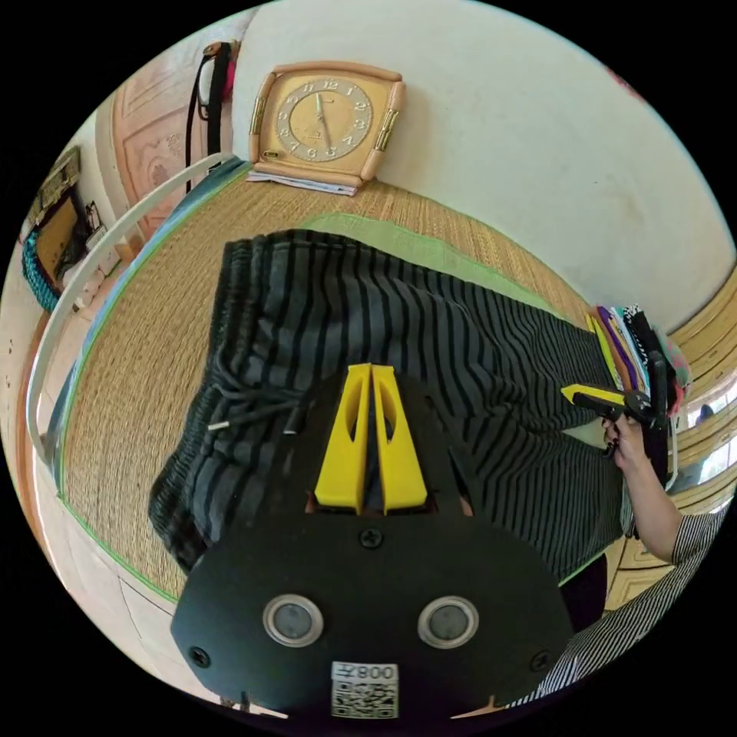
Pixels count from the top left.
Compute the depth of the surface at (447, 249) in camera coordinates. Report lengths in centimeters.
54.0 cm
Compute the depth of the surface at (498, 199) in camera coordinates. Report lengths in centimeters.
57.0 cm
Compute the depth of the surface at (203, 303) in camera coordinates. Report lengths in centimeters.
32.0 cm
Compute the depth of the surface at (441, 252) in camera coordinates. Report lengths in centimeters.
52.7 cm
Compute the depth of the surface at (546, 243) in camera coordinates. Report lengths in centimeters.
65.9 cm
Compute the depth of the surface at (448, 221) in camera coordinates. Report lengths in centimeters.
61.3 cm
